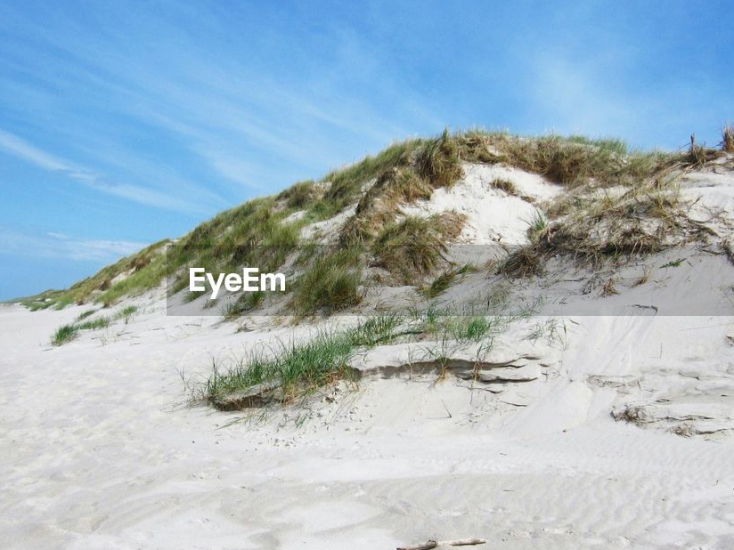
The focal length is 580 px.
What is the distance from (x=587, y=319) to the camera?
5327mm

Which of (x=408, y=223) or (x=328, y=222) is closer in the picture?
(x=408, y=223)

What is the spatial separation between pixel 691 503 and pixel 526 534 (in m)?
0.92

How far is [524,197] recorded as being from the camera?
9.56 m

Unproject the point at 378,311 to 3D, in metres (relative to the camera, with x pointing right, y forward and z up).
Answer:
(0.12, 6.99, -0.45)

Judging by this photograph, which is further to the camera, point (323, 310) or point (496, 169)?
point (496, 169)

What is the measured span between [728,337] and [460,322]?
209 cm

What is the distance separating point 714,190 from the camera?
22.2ft

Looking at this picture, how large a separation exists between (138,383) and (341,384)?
7.33 ft

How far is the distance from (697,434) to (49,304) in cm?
2403

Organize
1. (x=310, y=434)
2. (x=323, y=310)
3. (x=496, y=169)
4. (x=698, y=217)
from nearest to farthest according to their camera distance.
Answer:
(x=310, y=434)
(x=698, y=217)
(x=323, y=310)
(x=496, y=169)

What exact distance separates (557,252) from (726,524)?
4.39 m

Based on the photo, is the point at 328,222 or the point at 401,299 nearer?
the point at 401,299

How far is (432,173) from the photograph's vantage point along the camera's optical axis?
9.90 meters

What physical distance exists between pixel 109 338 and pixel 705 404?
7.90 metres

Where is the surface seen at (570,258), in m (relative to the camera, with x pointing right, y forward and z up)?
(2.25, 6.52, 0.18)

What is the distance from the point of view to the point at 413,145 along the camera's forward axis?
11.4 meters

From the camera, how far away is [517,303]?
6.13 m

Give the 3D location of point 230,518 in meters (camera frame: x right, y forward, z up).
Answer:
(-0.65, 2.67, -1.15)

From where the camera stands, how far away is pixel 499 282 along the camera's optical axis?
6.82 m

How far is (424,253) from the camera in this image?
321 inches

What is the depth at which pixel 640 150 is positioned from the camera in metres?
10.1

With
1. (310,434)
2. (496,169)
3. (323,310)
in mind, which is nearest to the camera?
(310,434)
